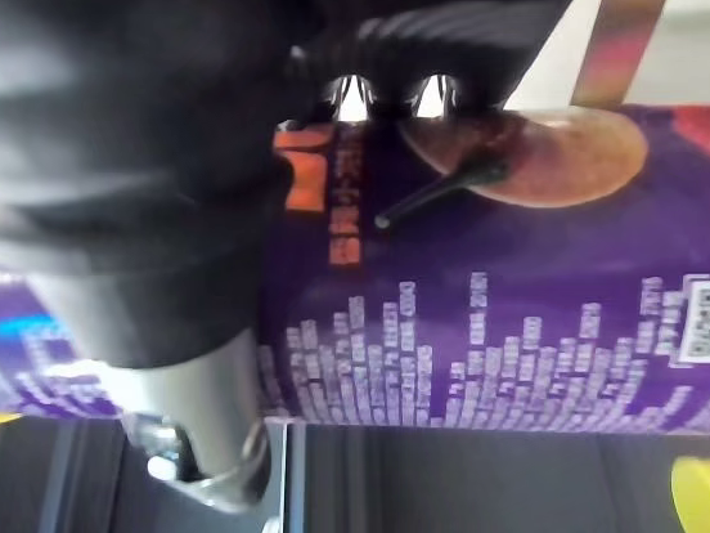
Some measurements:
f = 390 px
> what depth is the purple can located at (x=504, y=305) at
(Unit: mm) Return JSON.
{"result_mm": 70}
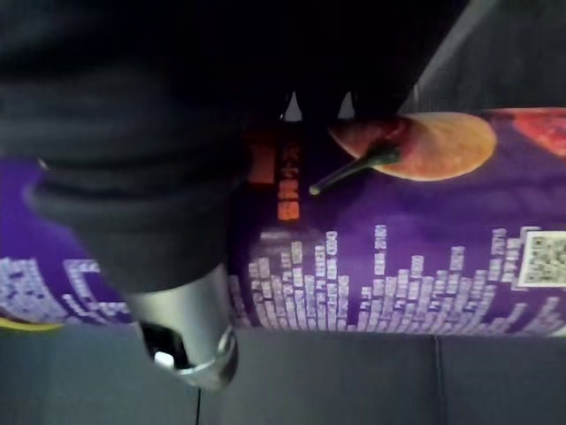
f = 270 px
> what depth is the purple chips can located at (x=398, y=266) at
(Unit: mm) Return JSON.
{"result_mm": 68}
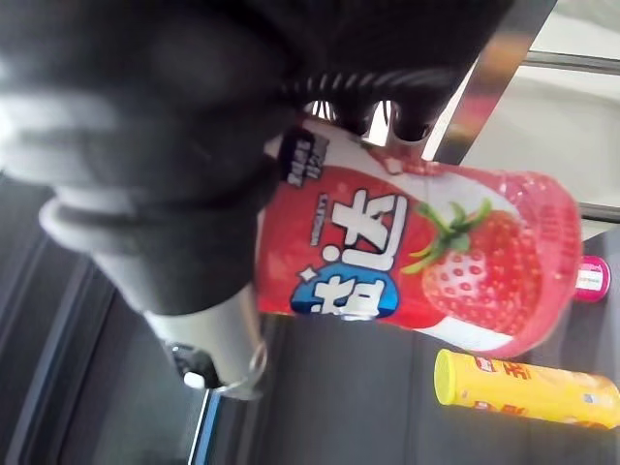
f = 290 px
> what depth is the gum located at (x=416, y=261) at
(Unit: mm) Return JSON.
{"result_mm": 86}
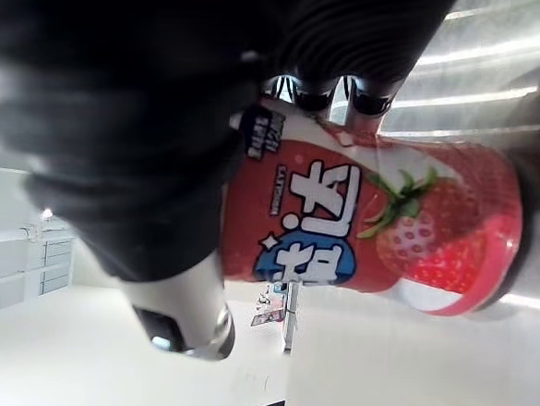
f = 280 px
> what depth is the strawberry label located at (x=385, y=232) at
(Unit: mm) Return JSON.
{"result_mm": 88}
